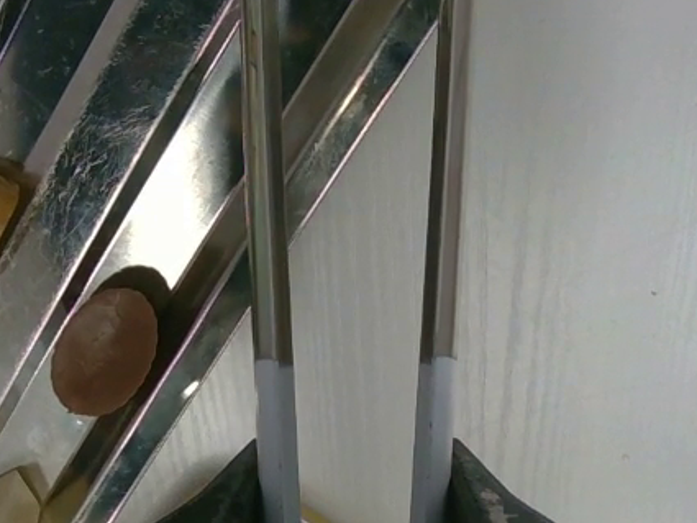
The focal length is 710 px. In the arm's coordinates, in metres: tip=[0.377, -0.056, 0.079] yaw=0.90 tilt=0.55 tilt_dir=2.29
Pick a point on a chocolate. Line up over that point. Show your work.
Chocolate: pixel (105, 350)
Where the gripper would land: (333, 349)
Gap right in the image ≈ -0.061 m
Gap up in the image ≈ 0.009 m
Image right, in the arm's axes = (cos(yaw), sin(yaw)) = (cos(0.90), sin(0.90)) = (0.622, 0.783)
Image up, in the arm's axes = (-sin(yaw), cos(yaw)) = (-0.783, 0.622)
Move = gap right × image right + gap up × image up = -0.061 × (0.622, 0.783) + 0.009 × (-0.783, 0.622) = (-0.045, -0.042) m
Target = tip + move = (0.377, -0.056) + (-0.045, -0.042) = (0.332, -0.098) m
Distance to move = √((-0.045)² + (-0.042)²) = 0.062 m
Lined up before the move (within 0.02 m)? 0.062 ≥ 0.02, so no
